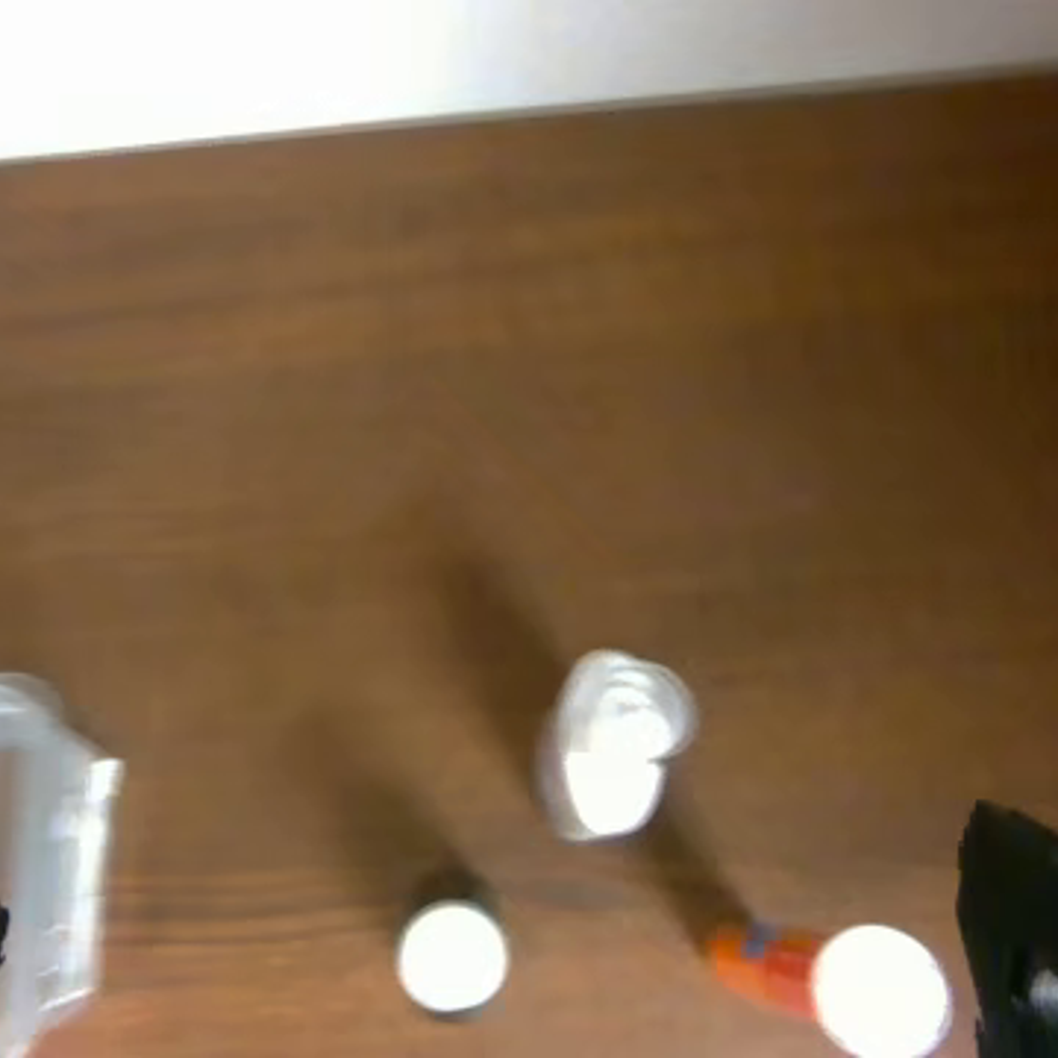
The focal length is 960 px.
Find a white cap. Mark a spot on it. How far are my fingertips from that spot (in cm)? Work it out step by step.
Where the fingertips would meet: pixel (424, 876), depth ≈ 9.5 cm
White cap: pixel (451, 950), depth ≈ 28.7 cm
Forward = object depth - fingertip depth = 28.7 - 9.5 = 19.2 cm
Right of the fingertips ≈ 0.8 cm
Down from the fingertips ≈ 9.3 cm
Total distance = √(forward² + right² + down²) = √(19.2² + 0.8² + 9.3²) = 21.3 cm
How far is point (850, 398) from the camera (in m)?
0.473
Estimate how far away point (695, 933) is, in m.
0.390
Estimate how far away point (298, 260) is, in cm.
50.8
